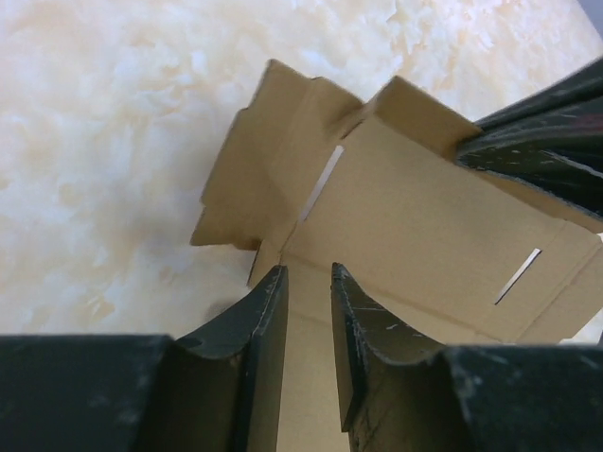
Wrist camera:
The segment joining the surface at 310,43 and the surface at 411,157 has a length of 4.4 inches.
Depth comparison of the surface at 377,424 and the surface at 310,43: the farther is the surface at 310,43.
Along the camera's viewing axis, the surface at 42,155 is 6.0 inches out.
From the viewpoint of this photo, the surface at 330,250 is 7.3 inches away.
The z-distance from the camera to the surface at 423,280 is 7.7 inches.
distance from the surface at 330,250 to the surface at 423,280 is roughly 2.1 inches
